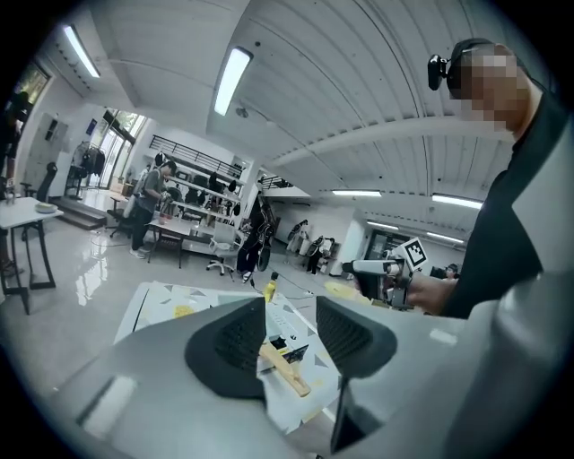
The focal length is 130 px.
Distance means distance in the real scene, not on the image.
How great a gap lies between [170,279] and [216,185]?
199.9 centimetres

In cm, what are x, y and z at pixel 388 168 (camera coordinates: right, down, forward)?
(183.4, -120.4, 206.1)

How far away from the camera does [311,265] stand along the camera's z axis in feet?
15.176

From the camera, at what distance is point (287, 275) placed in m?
3.570

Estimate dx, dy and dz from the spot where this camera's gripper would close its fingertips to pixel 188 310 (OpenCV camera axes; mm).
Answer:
(-406, 254, 308)

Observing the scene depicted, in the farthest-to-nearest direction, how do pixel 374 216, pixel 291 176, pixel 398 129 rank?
pixel 374 216 → pixel 291 176 → pixel 398 129

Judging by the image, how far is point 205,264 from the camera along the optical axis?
7.889ft

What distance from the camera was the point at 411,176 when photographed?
1.929 meters

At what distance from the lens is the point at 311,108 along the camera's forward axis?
147.5 centimetres

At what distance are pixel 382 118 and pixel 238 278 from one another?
3.374 metres

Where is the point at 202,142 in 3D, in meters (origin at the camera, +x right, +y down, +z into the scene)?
(-5.236, -5.421, 6.393)

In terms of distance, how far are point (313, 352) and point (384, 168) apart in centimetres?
295.4

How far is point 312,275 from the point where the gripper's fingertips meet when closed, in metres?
4.418

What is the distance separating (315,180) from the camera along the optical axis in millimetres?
3999

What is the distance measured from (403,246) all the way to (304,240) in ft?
17.115

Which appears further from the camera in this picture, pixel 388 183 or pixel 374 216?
pixel 374 216

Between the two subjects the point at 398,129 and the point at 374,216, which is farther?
the point at 374,216

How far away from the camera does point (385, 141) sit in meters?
1.532

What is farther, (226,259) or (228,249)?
(226,259)

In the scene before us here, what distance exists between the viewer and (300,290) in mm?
2908

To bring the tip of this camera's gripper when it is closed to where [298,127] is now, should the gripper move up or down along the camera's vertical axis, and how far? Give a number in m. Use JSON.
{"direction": "up", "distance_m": 1.842}

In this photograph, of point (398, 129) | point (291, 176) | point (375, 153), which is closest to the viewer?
point (398, 129)

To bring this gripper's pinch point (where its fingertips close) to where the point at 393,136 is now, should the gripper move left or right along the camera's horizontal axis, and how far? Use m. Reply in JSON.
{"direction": "right", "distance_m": 1.264}

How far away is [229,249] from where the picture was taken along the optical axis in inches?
95.13

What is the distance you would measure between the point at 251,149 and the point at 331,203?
3454 millimetres

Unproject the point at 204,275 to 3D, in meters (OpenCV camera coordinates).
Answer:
(-1.462, 0.733, 2.032)

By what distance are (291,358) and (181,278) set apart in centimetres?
212.8
